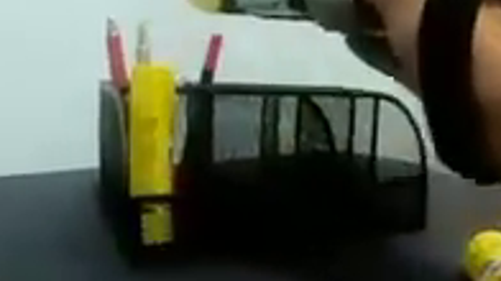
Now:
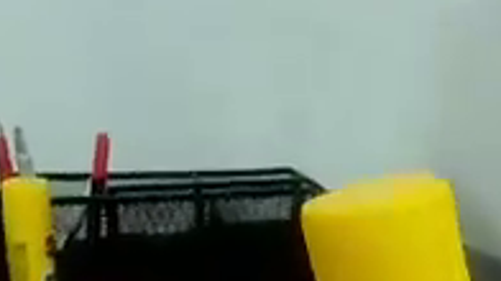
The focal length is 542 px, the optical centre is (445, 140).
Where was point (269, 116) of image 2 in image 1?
[288, 60]
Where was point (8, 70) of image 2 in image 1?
[61, 4]
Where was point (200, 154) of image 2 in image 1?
hidden
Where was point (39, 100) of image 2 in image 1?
[88, 34]
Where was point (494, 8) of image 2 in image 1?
out of view
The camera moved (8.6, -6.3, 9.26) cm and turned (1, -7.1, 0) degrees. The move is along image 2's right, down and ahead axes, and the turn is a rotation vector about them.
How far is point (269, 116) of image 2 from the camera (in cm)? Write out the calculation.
Same point in image 1: (288, 60)
Lens distortion: too large to triangulate
Depth: about 59.9 cm
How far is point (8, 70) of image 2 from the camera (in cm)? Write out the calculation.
Same point in image 1: (61, 4)
Lens distortion: too large to triangulate
Depth: about 39.2 cm
